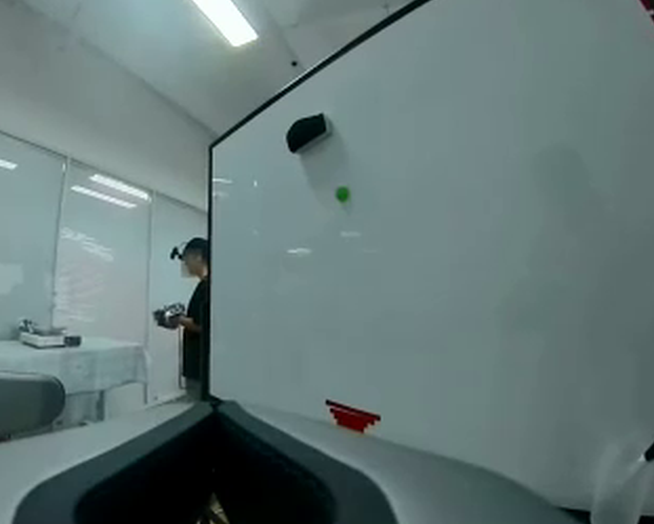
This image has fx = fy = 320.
Need to know the nearer one: the surface at (398,148) or the surface at (158,363).
Answer:
The surface at (398,148) is closer to the camera.
The green magnet at (339,194) closer than the surface at (202,17)?
Answer:
Yes
Between the surface at (131,314) and the surface at (72,190), which is at greater depth?
Answer:
The surface at (131,314), I'd say.
What is the depth value of the surface at (72,68)?
Answer:
About 185 cm from the camera.
